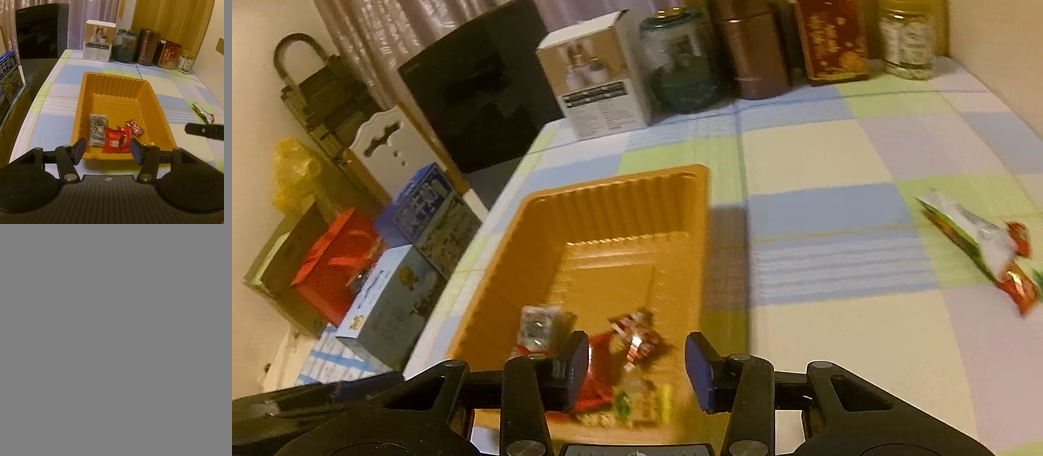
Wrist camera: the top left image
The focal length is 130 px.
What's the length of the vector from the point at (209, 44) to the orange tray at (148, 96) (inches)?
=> about 26.5 in
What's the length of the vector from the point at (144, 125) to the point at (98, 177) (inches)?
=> about 12.3 in
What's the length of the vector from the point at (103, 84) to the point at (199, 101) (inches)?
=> about 17.9 in
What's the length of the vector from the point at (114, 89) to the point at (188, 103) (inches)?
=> about 12.9 in
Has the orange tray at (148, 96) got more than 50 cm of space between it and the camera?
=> nope
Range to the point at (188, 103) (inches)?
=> about 18.9 in
